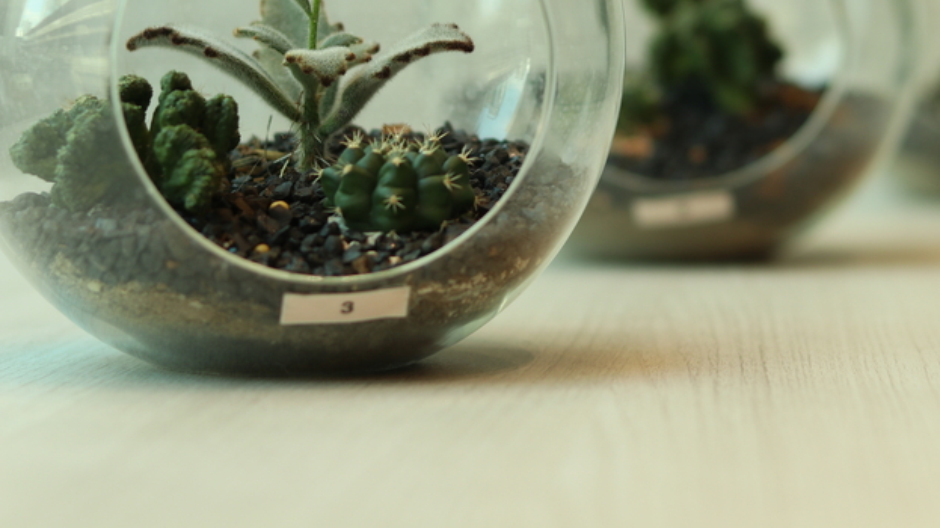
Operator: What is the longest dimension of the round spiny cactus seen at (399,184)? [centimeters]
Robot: around 2.8 centimeters
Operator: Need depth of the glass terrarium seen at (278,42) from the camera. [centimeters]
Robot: around 44.8 centimeters
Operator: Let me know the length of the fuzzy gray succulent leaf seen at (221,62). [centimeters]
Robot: around 3.2 centimeters
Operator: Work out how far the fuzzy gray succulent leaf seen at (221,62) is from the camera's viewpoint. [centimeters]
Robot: around 44.4 centimeters
